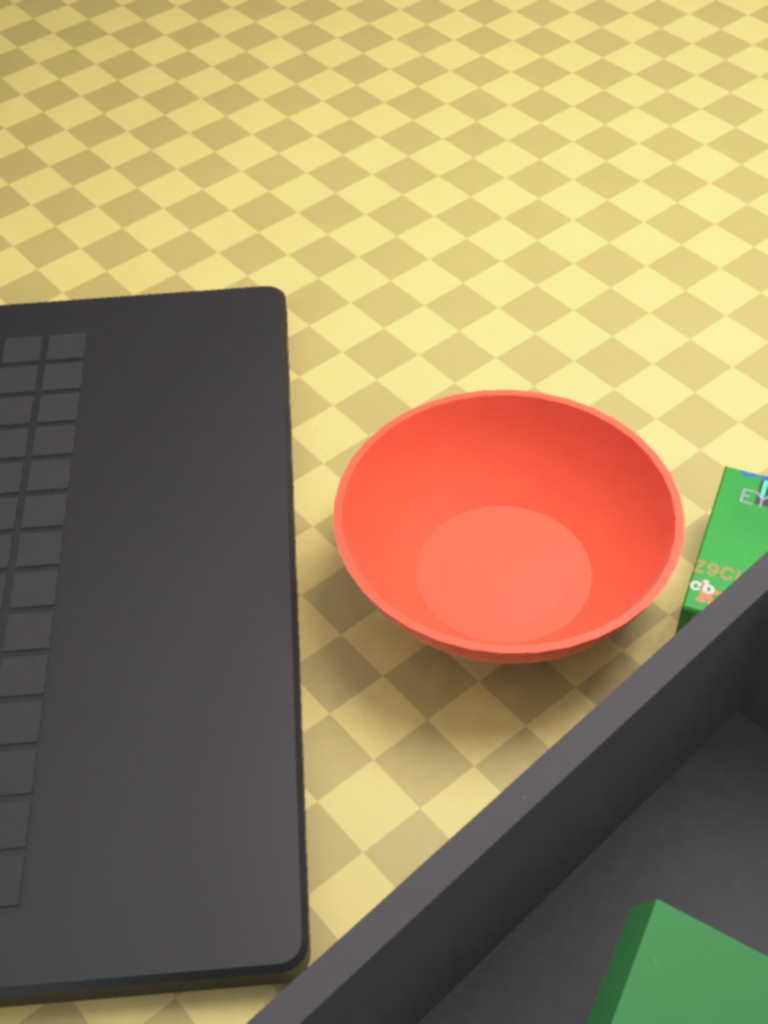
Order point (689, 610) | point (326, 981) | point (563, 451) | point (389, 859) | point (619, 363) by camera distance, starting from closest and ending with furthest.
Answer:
1. point (326, 981)
2. point (389, 859)
3. point (689, 610)
4. point (563, 451)
5. point (619, 363)

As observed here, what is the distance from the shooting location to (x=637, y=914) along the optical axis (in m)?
0.346

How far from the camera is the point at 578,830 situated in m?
0.382

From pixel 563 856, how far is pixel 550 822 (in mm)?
34

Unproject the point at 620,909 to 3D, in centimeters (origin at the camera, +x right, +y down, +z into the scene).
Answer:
(7.2, 12.1, 39.4)

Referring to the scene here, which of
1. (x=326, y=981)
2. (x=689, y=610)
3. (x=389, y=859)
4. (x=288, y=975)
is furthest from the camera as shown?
(x=689, y=610)

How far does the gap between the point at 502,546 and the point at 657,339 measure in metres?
0.141

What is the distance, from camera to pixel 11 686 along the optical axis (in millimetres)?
444

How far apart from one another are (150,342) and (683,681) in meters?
0.292

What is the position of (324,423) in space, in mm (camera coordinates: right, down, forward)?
(-25, -37, 541)

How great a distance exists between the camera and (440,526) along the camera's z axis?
0.496m

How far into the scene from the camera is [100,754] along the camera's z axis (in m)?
0.426

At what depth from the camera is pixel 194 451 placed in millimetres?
516

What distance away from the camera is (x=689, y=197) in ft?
2.090

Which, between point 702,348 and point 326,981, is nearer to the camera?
point 326,981

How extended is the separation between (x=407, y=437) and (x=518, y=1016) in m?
0.211

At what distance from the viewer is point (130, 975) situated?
37.7 centimetres

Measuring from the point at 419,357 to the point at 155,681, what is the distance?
0.199m

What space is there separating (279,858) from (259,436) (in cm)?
18.4

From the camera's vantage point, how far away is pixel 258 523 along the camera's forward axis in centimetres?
49.0

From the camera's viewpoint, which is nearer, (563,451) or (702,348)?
(563,451)

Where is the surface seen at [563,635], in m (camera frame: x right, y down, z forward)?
(0.063, 0.043, 0.456)

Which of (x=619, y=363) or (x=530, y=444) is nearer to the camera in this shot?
(x=530, y=444)
